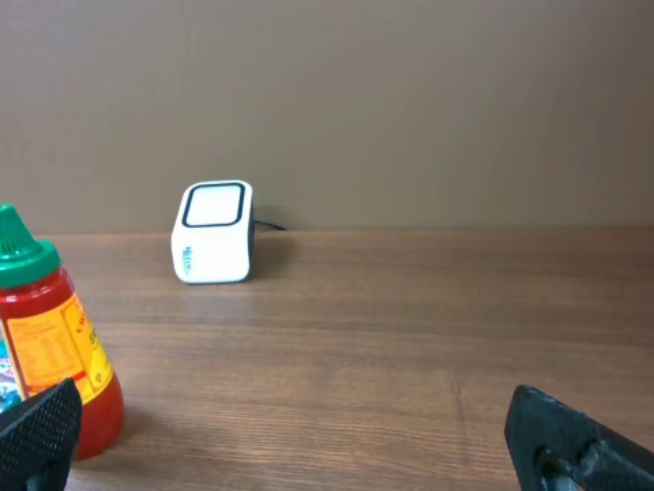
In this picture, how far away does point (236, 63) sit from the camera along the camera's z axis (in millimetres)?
537

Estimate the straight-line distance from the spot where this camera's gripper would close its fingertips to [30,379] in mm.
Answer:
247

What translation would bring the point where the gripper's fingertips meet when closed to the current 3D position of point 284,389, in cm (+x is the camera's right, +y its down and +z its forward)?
(-2.8, 8.1, 25.9)

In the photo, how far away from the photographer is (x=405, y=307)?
45.3 centimetres

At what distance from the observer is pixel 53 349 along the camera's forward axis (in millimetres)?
257

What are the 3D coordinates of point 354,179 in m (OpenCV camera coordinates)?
(0.036, -0.088, 0.597)

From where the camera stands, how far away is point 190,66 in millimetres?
542

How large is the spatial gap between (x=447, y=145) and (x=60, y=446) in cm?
55.2

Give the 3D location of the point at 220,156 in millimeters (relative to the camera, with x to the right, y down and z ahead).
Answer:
(-147, -122, 593)

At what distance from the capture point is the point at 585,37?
1.657 feet

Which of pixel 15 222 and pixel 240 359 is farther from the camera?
pixel 240 359

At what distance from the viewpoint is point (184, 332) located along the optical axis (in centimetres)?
42.7

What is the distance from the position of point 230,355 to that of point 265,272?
15.3cm

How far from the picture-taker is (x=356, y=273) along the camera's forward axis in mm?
520

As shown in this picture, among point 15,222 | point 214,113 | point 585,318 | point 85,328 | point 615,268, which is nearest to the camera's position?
point 15,222

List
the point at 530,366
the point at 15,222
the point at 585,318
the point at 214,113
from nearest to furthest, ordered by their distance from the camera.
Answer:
the point at 15,222
the point at 530,366
the point at 585,318
the point at 214,113

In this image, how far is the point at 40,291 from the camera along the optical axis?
0.807 feet

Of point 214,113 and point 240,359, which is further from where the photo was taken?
point 214,113

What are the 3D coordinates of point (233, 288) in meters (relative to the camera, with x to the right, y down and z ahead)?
(-0.107, 0.049, 0.497)

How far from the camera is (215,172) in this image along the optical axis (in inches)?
23.84

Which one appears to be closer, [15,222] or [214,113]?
[15,222]

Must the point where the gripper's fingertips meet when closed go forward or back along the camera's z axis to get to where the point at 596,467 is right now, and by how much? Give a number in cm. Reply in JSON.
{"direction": "back", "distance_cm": 2.3}

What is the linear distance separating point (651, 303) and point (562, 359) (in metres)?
0.141

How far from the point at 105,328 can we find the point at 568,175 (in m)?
0.575

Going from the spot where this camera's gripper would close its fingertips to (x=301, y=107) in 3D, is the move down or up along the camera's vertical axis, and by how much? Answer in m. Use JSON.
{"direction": "up", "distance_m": 0.209}

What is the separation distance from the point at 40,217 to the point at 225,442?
546mm

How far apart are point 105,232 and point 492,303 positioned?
0.554 metres
